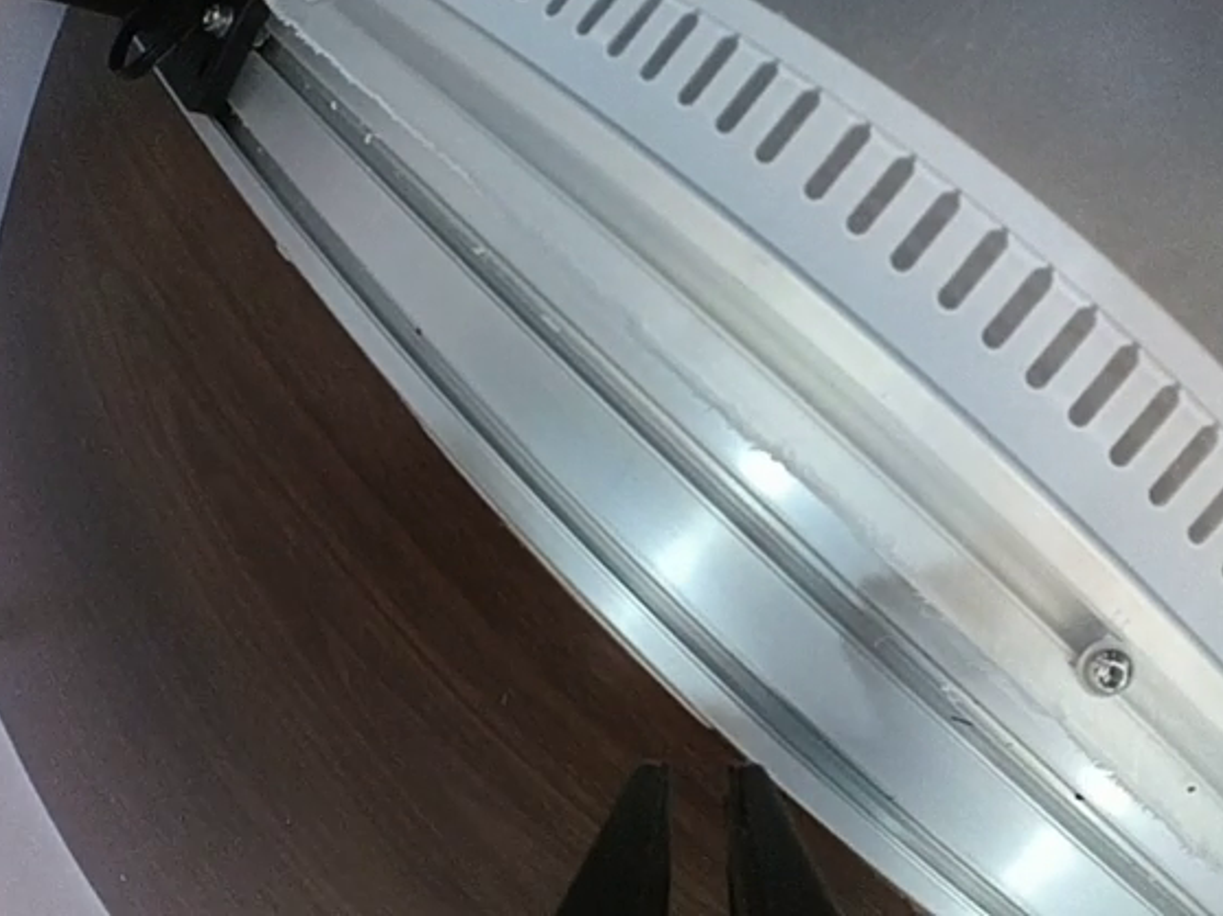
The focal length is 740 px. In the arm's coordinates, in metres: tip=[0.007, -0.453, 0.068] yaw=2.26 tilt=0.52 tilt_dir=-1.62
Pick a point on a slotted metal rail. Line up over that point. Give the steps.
Slotted metal rail: pixel (890, 432)
Where the gripper would land: (811, 645)
Error right in the image ≈ 0.015 m
Error up in the image ≈ 0.046 m
Image right, in the arm's axes = (cos(yaw), sin(yaw)) = (cos(2.26), sin(2.26)) = (-0.636, 0.772)
Image up, in the arm's axes = (-sin(yaw), cos(yaw)) = (-0.772, -0.636)
Move = error right × image right + error up × image up = 0.015 × (-0.636, 0.772) + 0.046 × (-0.772, -0.636) = (-0.045, -0.018) m
Goal = tip + move = (0.007, -0.453) + (-0.045, -0.018) = (-0.038, -0.471) m
Length of the move = √((-0.045)² + (-0.018)²) = 0.048 m
Already lined up (within 0.02 m)? 0.048 ≥ 0.02, so no
